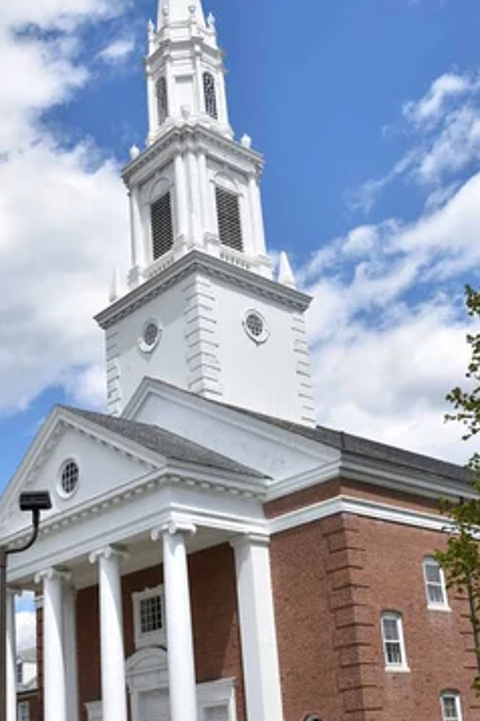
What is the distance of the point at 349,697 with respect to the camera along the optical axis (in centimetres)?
2481

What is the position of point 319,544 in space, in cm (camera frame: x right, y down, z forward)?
(200, 461, 2669)

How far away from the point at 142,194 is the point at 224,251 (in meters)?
4.43

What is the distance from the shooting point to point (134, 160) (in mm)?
38772

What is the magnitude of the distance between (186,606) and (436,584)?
7.06 m

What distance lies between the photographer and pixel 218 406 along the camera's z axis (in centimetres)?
3072

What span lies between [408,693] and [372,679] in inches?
63.2

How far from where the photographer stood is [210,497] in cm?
2725

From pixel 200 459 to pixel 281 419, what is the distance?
27.2 ft

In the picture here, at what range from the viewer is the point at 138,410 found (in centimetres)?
3390

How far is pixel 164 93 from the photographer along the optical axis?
133ft

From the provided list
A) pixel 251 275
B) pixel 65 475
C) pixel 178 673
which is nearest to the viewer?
pixel 178 673

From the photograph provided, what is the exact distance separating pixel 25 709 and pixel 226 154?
2615cm

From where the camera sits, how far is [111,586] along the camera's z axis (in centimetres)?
2764

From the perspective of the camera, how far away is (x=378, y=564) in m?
26.7

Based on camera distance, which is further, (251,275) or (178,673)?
(251,275)

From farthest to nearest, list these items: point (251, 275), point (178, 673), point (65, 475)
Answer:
1. point (251, 275)
2. point (65, 475)
3. point (178, 673)

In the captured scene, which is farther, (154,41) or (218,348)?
(154,41)

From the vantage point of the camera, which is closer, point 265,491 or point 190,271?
point 265,491

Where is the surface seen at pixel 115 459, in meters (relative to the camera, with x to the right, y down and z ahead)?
(-3.31, 2.63, 28.33)

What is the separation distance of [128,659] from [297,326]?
13.3m

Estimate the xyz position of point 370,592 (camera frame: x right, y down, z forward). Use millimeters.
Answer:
(3197, 5688, 26038)

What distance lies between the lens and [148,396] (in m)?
33.5
